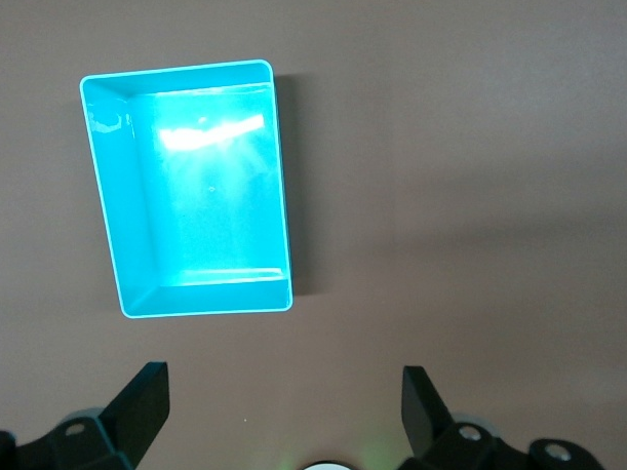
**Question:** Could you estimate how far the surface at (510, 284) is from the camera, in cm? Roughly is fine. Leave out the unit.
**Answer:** 63

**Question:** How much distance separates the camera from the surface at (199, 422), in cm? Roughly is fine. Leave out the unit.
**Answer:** 70

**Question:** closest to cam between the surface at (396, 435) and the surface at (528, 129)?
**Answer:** surface at (528, 129)

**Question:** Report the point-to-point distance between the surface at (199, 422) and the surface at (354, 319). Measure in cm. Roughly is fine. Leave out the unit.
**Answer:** 34

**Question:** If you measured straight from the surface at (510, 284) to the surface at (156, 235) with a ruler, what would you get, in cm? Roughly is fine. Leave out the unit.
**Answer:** 57

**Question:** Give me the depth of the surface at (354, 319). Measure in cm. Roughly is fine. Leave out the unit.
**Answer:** 65

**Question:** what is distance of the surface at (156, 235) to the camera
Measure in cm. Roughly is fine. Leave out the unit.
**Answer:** 63

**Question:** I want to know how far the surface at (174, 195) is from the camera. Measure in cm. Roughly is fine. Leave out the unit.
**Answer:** 61

